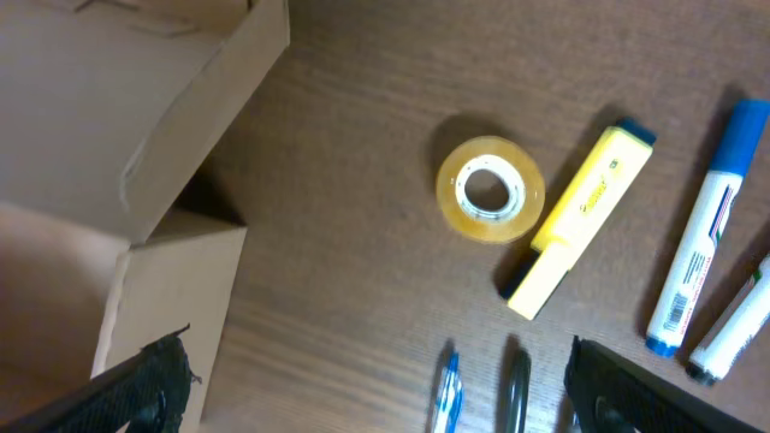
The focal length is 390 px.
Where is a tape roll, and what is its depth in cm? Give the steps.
Location: (490, 154)
Endpoints: (466, 142), (515, 239)
Span in the image = sqrt((515 - 466)^2 + (239 - 142)^2) = 109 px
Real span: about 5.7 cm
Depth = focal length * real span / span in the image = 390 * 5.7 / 109 = 20.4 cm
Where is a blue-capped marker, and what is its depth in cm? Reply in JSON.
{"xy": [730, 161], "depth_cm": 20.0}
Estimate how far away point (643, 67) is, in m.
0.214
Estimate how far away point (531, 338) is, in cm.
22.8
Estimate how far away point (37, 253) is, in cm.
24.8
